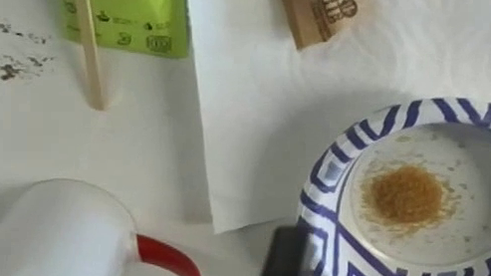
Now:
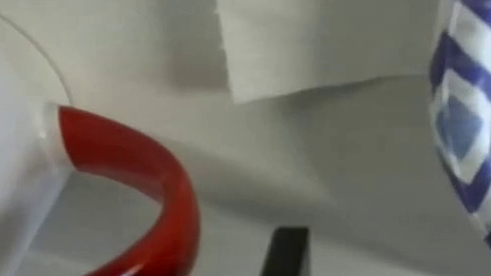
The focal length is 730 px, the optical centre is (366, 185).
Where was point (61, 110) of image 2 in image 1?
[137, 236]
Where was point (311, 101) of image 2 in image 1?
[248, 227]
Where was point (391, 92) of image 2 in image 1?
[285, 223]
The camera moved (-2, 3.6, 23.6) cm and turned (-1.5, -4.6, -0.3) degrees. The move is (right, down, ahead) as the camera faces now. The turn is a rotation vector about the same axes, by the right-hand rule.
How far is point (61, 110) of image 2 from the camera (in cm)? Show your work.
Same point in image 1: (137, 236)
Lens distortion: small
With the camera's turn undone = (137, 236) rotated by (1.5, 4.6, 0.3) degrees = (200, 215)
Parallax in x = 200 − 61 = 139 px
Pixels from centre = 200 − 366 = -166 px
Depth = (focal length × move right − pixels from centre × move ahead) / parallax = (730 × (-2) − (-166) × 23.6) / 139 = (-1460 − (-3917.6)) / 139 = 2457.6 / 139 = 17.7 cm
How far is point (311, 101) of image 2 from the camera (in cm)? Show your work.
Same point in image 1: (248, 227)
Lens distortion: small
With the camera's turn undone = (248, 227) rotated by (1.5, 4.6, 0.3) degrees = (307, 207)
Parallax in y = 207 − 101 = 106 px
Pixels from centre = 207 − 185 = 22 px
Depth = (focal length × move down − pixels from centre × move ahead) / parallax = (730 × 3.6 − 22 × 23.6) / 106 = (2628 − 519.2) / 106 = 2108.8 / 106 = 19.9 cm
